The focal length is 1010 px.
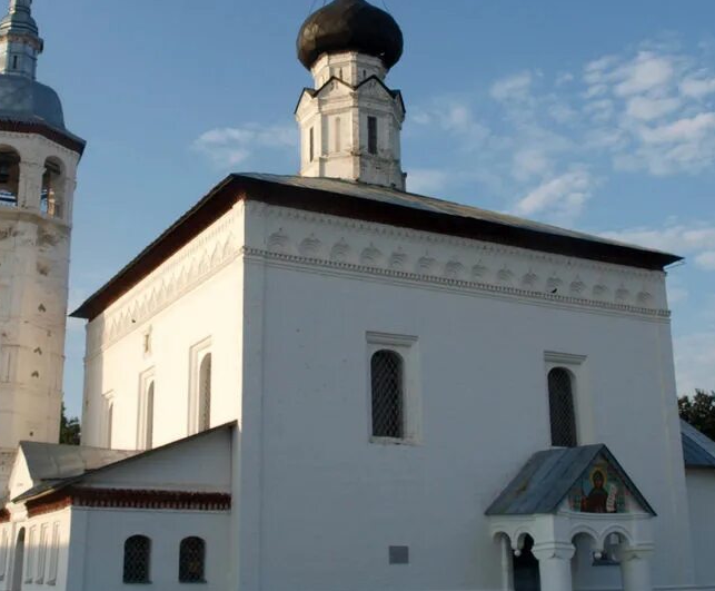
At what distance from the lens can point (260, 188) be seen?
576 inches

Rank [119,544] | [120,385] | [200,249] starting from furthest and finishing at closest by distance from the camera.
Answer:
[120,385] > [200,249] > [119,544]

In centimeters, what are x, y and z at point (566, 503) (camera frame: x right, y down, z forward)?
(287, 286, 1420)

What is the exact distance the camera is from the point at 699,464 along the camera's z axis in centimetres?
1823

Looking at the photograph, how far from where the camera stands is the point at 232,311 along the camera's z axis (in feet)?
47.8

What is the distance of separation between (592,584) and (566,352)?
3667 millimetres

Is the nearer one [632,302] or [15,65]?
[632,302]

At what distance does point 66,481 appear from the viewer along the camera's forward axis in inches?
551

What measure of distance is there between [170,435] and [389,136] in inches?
294

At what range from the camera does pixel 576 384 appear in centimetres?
1721

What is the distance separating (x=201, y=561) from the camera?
13.7m

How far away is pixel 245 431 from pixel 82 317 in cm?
1003

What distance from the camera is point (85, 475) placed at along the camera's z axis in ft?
44.1

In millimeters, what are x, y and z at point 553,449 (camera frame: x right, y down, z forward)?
(3029, 2374, 15960)

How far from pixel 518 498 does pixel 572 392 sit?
2.77 metres

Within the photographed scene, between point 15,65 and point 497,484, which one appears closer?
point 497,484

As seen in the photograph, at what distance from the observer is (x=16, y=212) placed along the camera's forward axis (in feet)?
71.7

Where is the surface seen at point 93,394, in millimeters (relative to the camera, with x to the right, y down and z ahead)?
(-5660, 2126, 21533)

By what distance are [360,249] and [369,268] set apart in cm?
32

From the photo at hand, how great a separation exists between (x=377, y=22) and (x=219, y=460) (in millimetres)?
10418

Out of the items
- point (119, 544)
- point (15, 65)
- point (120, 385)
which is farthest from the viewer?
point (15, 65)

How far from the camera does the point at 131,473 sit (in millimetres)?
13729

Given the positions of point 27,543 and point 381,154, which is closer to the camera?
point 27,543
